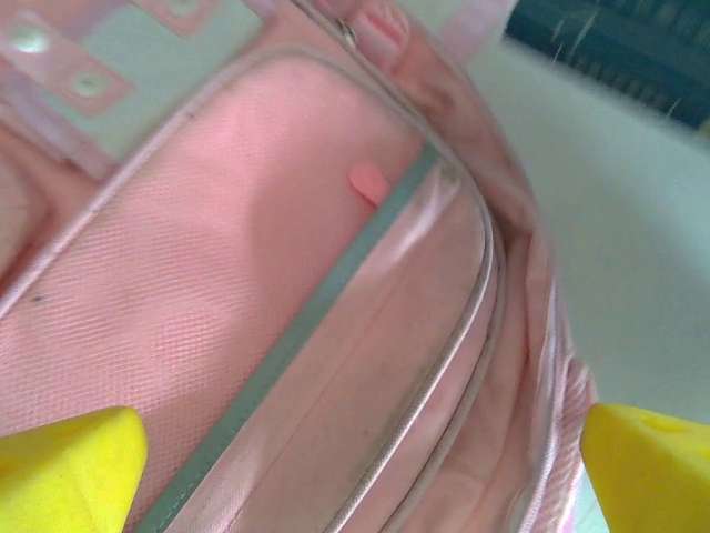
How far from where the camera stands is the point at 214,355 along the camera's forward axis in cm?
17.3

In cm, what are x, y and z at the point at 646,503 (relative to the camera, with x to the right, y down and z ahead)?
(5.0, 4.1, 7.5)

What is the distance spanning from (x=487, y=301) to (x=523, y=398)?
0.050 m

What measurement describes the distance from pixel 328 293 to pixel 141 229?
0.257 feet

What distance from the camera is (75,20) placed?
193 millimetres

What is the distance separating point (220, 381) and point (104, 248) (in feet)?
0.223

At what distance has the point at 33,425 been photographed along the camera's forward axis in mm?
155

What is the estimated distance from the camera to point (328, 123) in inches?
7.73

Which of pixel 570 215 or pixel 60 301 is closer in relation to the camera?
pixel 60 301

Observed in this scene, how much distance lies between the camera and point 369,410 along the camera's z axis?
17.3cm

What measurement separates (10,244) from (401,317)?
0.519 feet

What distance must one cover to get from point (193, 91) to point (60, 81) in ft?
0.176

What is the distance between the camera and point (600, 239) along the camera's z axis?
0.939ft

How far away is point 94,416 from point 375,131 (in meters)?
0.159

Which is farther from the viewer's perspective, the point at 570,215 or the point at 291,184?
the point at 570,215

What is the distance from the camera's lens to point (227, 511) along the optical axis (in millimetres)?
160

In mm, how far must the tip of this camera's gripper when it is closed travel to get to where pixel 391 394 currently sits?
84

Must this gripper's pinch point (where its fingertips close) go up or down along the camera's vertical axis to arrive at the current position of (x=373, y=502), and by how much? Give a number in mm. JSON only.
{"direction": "down", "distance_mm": 62}

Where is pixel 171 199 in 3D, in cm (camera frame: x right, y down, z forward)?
(-7.4, -2.7, 17.5)

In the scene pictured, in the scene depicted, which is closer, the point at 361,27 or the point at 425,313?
the point at 425,313

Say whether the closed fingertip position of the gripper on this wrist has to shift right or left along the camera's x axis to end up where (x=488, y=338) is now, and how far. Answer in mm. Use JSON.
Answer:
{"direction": "right", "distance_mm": 58}

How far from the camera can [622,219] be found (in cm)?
29.2

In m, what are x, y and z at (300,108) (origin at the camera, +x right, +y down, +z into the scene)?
(-0.025, -0.070, 0.194)

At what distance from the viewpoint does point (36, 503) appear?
0.065 m

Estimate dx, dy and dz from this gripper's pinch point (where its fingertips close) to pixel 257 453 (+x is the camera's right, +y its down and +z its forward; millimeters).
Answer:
(-39, 37, 72)
